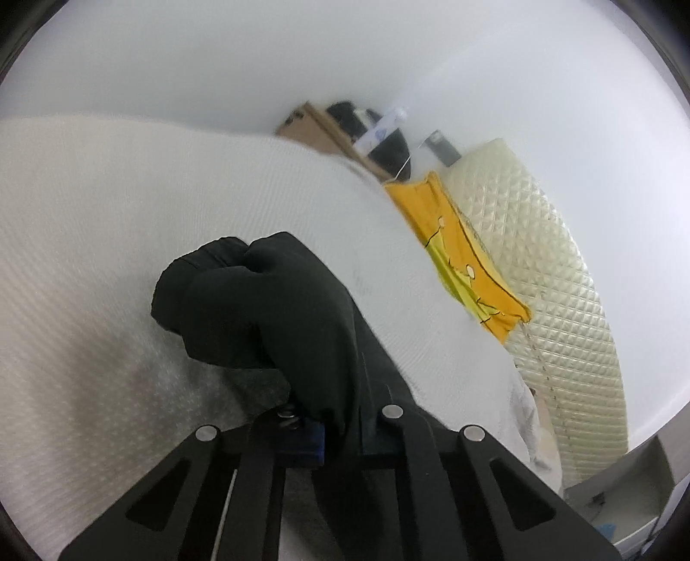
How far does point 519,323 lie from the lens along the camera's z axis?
792mm

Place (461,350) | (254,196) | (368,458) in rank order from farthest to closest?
(461,350) > (254,196) > (368,458)

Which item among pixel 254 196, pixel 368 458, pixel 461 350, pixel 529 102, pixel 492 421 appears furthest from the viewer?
pixel 529 102

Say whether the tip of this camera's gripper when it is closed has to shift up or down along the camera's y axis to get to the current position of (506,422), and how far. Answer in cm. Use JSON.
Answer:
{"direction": "down", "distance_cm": 18.2}

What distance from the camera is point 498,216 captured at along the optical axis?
0.787 metres

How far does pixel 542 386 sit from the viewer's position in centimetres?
75.6

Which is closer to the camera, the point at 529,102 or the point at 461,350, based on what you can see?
the point at 461,350

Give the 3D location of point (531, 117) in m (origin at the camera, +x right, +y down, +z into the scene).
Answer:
(0.780, -0.697, 0.693)

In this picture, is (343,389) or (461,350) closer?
(343,389)

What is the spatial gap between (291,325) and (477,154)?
1.007 meters

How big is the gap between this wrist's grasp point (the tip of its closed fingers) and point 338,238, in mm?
214

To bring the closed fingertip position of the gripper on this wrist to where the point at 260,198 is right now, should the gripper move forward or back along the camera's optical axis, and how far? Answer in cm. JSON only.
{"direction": "forward", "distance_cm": 13.1}

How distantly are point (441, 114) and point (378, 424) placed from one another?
1.224m

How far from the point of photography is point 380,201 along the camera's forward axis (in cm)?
51.4

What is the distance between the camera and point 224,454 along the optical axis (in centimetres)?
6.3

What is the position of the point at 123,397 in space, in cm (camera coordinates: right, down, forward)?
(-10.8, 5.5, 9.1)

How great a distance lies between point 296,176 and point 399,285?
8.29 inches

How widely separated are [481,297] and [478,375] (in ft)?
1.275

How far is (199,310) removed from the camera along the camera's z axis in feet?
0.282

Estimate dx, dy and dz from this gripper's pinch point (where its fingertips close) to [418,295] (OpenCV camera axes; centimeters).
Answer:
(11.9, -2.4, 25.6)

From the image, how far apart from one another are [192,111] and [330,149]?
442mm

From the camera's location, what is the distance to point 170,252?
15.7 cm

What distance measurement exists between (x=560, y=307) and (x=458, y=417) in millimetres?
795

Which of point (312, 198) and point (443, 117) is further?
point (443, 117)

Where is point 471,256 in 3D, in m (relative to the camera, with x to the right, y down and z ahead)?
(0.410, -0.101, 0.753)

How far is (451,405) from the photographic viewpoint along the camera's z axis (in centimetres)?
27.4

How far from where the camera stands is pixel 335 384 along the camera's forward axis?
3.22 inches
